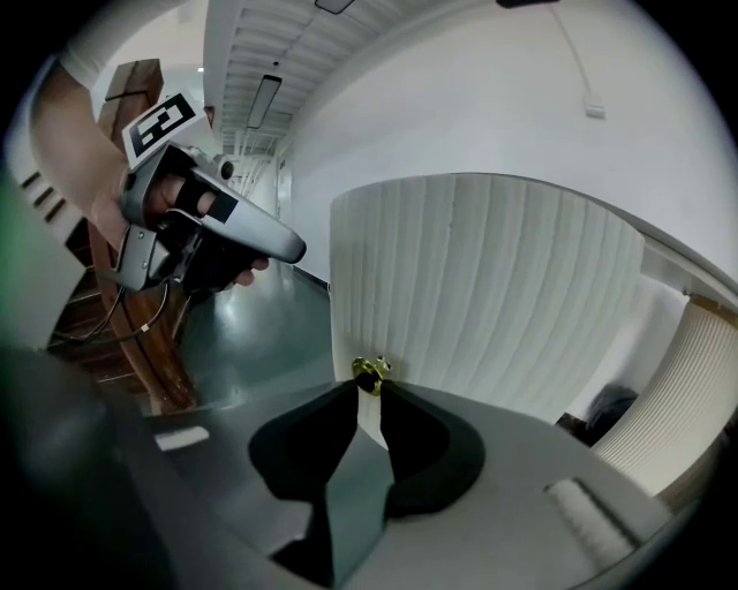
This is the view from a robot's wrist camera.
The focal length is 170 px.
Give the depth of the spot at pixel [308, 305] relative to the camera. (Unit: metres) 1.51 m.
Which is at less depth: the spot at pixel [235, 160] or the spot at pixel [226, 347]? The spot at pixel [226, 347].
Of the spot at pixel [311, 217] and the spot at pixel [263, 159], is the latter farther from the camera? Yes.
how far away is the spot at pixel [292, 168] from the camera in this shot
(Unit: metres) 2.13 m.
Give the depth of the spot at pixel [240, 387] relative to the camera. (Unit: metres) 0.67 m.
